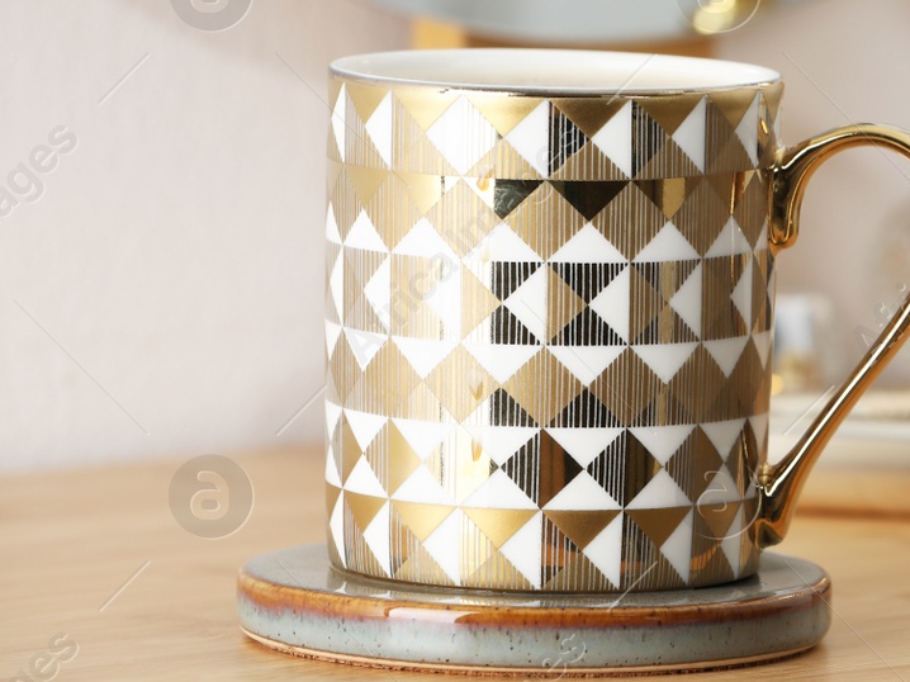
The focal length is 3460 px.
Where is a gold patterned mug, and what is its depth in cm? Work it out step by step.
Position in the image: (569, 317)
Edge pixels: (496, 585), (636, 55)
Span in pixels = sqrt((636 - 496)^2 + (585 - 55)^2) = 548 px
Physical span ≈ 10.3 cm
Depth = focal length * physical span / span in pixels = 3460 * 10.3 / 548 = 65.0 cm
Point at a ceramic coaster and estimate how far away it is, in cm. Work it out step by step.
Position in the image: (529, 621)
Edge pixels: (241, 616), (829, 625)
Span in pixels = sqrt((829 - 241)^2 + (625 - 616)^2) = 588 px
Physical span ≈ 11.0 cm
Depth = focal length * physical span / span in pixels = 3460 * 11.0 / 588 = 64.7 cm
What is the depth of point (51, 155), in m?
0.80
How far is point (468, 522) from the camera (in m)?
0.65
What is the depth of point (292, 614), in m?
0.65
